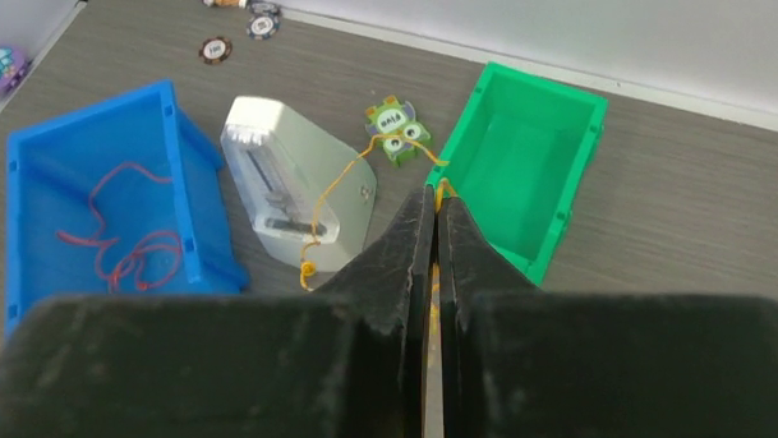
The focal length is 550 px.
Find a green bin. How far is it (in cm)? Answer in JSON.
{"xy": [524, 139], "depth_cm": 57.9}
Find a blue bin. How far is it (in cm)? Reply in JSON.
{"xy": [133, 130], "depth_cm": 53.8}
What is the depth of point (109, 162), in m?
0.56
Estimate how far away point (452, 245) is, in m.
0.10
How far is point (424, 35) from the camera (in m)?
0.66
